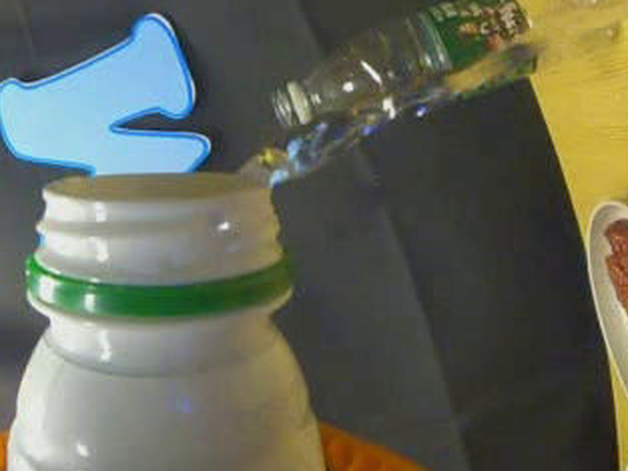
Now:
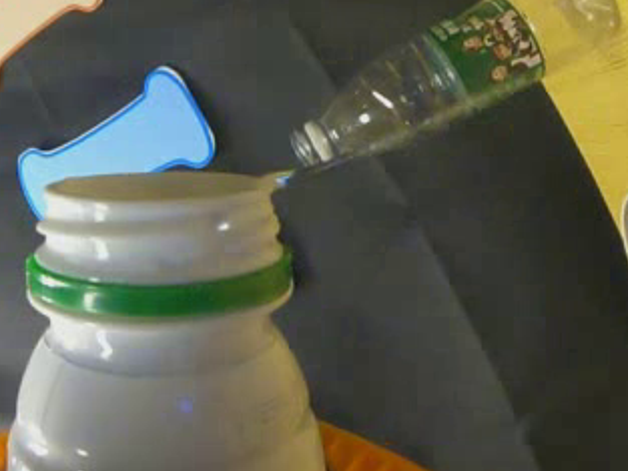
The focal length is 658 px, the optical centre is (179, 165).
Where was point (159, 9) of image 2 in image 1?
out of view
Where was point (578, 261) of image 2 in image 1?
[537, 264]
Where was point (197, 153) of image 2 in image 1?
[177, 104]
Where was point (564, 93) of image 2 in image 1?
[551, 95]
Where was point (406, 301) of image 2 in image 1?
[359, 279]
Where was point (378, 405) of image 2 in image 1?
[315, 379]
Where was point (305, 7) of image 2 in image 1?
out of view
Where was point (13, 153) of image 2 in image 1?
out of view
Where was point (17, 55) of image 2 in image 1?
out of view
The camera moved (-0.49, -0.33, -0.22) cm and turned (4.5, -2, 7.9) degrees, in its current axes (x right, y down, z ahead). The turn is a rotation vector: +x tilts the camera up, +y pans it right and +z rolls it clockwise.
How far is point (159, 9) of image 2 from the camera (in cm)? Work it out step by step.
Match in image 1: out of view, so can't triangulate
Depth ≈ 81.2 cm
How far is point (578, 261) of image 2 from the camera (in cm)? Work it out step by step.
Match in image 1: (537, 264)
Lens distortion: too large to triangulate
Depth ≈ 57.6 cm
